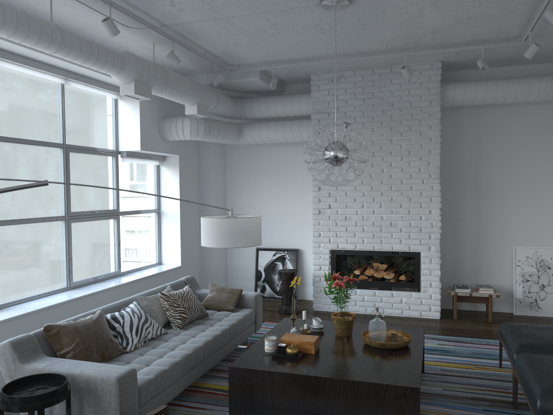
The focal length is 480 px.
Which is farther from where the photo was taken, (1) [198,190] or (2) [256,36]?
(1) [198,190]

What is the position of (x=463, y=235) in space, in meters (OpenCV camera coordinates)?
(2.52, 0.38, 6.47)

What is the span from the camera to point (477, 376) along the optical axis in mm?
4157

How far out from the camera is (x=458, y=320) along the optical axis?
19.6 ft

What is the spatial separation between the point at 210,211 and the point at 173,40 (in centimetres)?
314

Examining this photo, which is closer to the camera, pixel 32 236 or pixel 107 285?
pixel 107 285

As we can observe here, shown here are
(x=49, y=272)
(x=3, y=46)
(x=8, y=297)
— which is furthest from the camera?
(x=49, y=272)

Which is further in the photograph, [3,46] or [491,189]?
[491,189]

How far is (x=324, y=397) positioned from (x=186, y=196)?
4.37 m

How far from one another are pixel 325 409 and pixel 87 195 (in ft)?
77.6

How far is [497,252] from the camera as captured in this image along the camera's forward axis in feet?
20.8

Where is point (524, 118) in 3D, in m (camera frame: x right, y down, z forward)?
(3.21, -1.15, 6.19)

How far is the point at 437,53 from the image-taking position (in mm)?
5607

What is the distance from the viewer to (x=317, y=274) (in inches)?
256

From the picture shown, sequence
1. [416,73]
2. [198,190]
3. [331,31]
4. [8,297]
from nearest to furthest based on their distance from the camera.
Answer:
1. [331,31]
2. [416,73]
3. [198,190]
4. [8,297]

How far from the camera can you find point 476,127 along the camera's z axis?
637 cm

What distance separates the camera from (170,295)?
14.5 feet

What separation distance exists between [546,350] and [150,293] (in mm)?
3414

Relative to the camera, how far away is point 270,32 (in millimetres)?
4793

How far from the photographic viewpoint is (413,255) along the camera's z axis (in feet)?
20.1

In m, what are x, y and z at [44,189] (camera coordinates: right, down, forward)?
(-10.59, -0.80, 21.87)

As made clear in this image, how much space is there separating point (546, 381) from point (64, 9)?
460 cm

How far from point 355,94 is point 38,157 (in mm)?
19653
